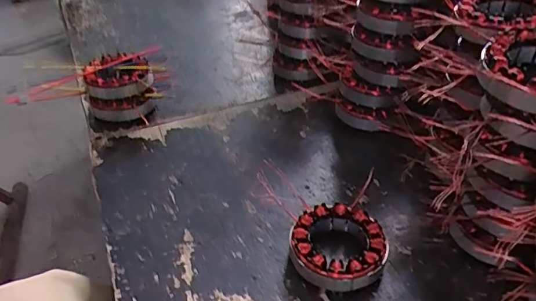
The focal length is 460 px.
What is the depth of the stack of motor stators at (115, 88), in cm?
65.7
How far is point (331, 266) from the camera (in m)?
0.41
